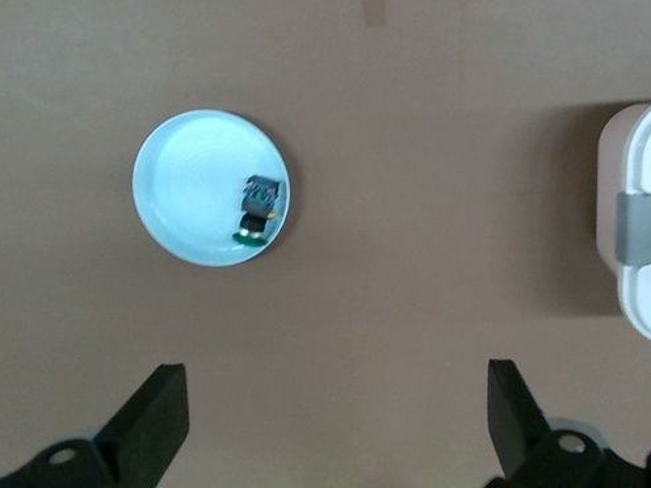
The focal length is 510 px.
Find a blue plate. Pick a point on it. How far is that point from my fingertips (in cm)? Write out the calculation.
Where the fingertips would meet: at (340, 371), depth ≈ 16.4 cm
Blue plate: at (198, 159), depth ≈ 60.2 cm
Ahead = object depth − fingertip depth = 60.2 − 16.4 = 43.8 cm
Right of the fingertips ≈ -19.6 cm
Down from the fingertips ≈ -8.5 cm
Straight-line distance = √(ahead² + right² + down²) = √(43.8² + (-19.6)² + (-8.5)²) = 48.7 cm
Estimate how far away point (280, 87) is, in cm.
58.1
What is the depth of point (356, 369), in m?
0.649
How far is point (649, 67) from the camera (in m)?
0.556
